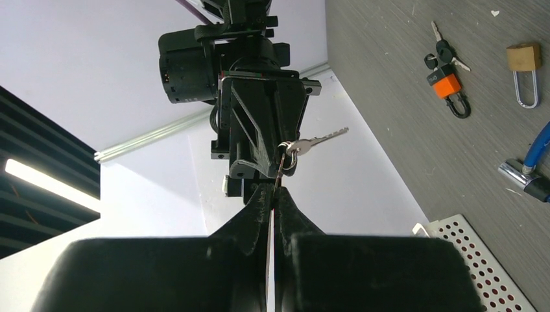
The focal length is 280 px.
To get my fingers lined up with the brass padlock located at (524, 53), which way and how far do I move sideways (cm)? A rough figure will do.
right 26 centimetres

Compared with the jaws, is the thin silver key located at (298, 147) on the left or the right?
right

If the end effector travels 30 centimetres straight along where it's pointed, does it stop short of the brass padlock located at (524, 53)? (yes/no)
no

